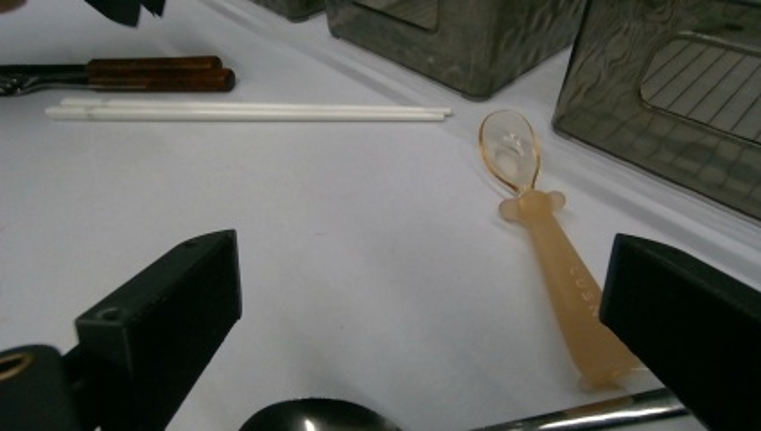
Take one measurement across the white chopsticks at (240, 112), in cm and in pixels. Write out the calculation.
Actual size ≈ 24.8 cm
Opposite edges: (47, 108), (444, 118)
Size in the image = √((444 − 47)² + (118 − 108)²) = 397 px
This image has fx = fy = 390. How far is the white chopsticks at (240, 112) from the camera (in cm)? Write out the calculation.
Distance from the camera = focal length × actual size ÷ size in the image = 390 × 24.8 ÷ 397 = 24.4 cm
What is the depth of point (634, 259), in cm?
8.1
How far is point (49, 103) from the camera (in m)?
0.259
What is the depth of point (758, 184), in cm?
15.2
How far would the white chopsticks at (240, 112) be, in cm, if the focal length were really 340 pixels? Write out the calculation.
Distance from the camera = focal length × actual size ÷ size in the image = 340 × 24.8 ÷ 397 = 21.2 cm
